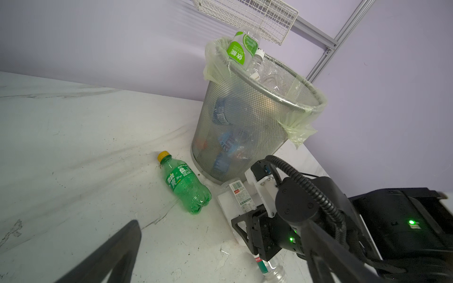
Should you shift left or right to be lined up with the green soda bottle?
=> left
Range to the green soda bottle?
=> Approximately 344mm.
